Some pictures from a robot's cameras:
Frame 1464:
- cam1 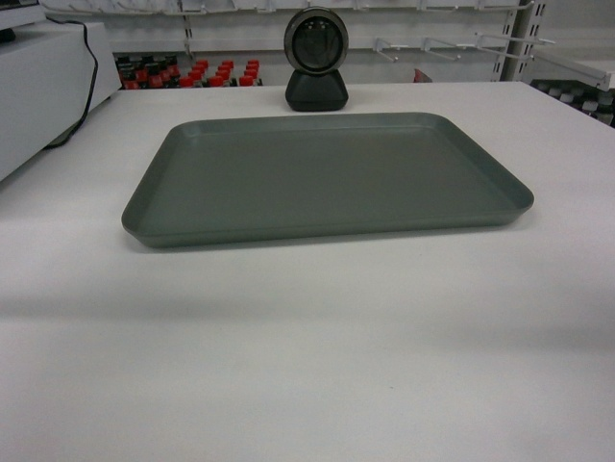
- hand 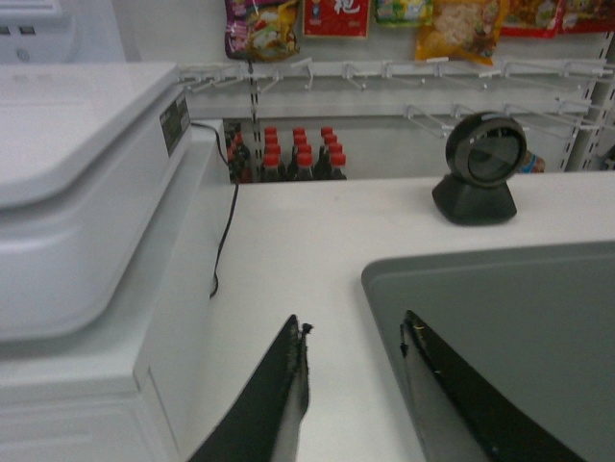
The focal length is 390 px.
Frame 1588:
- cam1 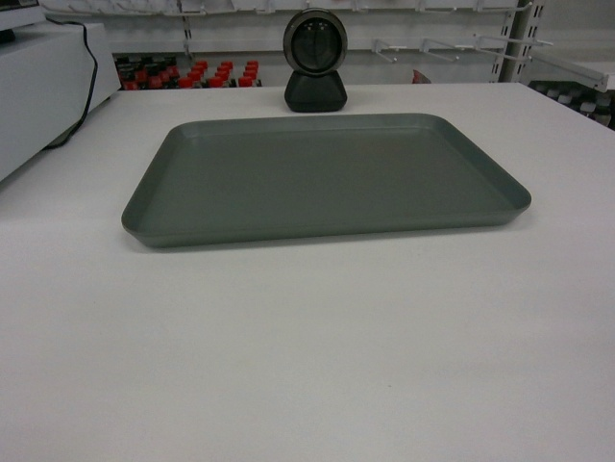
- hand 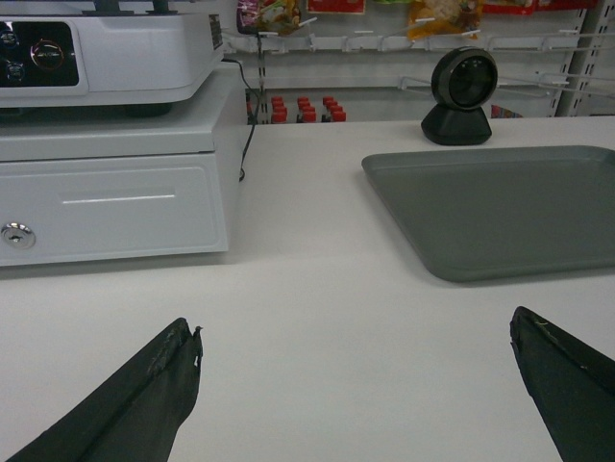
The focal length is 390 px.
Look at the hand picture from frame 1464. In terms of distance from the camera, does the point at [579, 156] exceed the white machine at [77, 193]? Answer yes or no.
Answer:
Yes.
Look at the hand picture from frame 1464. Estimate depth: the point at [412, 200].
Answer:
566 mm.
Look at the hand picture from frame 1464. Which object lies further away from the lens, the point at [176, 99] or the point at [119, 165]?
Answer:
The point at [176, 99].
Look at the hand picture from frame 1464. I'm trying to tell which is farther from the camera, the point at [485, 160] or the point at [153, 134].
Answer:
The point at [485, 160].
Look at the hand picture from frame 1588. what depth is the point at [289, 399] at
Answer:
212 mm.
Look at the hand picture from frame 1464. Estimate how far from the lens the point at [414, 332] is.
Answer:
90 mm.
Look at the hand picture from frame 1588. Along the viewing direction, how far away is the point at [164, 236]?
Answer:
298 mm.
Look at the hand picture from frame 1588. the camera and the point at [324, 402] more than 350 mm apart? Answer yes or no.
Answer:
No.
